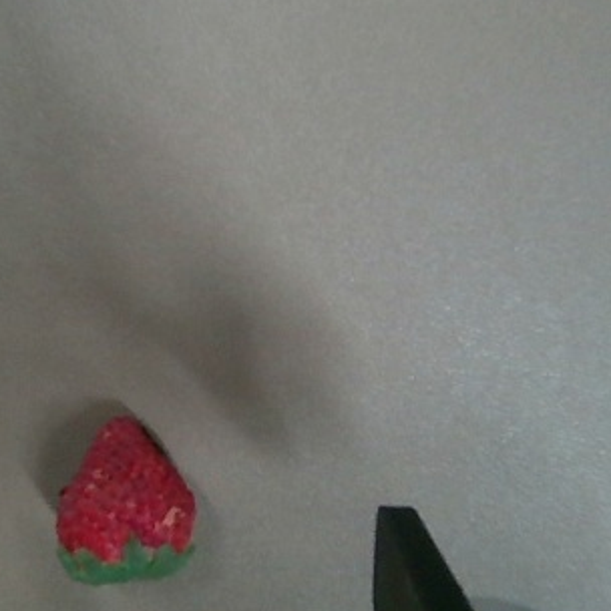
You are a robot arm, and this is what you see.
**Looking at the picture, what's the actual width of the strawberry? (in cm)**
About 3.2cm, judging by the image.

